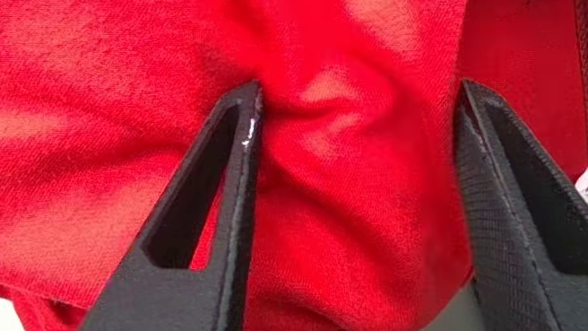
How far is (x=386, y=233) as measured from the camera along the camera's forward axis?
4.46 inches

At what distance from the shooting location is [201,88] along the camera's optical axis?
4.46 inches

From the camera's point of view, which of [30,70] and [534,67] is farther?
[534,67]

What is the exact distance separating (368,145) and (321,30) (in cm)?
2.4

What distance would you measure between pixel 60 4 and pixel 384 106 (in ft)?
0.204

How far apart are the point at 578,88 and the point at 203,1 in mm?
91

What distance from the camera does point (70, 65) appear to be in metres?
0.106

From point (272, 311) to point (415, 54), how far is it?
0.059 m

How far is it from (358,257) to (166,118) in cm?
4.7

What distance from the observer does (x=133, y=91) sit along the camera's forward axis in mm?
108

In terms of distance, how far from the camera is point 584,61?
0.433 feet

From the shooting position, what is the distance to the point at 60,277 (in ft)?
0.358

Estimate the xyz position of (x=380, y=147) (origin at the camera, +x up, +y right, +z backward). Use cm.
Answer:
(0.4, 1.7, -11.2)

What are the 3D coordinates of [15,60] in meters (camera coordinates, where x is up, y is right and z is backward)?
(0.019, -0.050, -0.104)

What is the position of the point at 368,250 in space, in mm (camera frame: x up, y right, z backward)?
(-17, 15, -118)

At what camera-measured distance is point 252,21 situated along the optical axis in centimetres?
11.4

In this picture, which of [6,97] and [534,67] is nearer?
[6,97]

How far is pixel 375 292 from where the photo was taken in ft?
0.389

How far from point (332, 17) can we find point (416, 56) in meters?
0.018

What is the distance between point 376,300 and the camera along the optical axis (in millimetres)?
119
